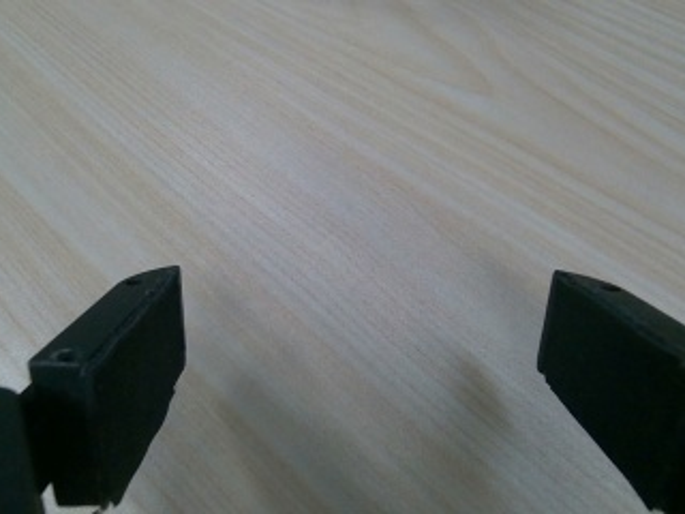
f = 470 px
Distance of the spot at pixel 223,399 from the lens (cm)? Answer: about 11.4 centimetres
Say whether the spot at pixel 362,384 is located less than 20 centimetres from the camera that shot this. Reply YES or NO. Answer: YES
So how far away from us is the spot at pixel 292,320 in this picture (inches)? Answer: about 4.9 inches
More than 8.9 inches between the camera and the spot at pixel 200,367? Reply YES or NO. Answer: NO
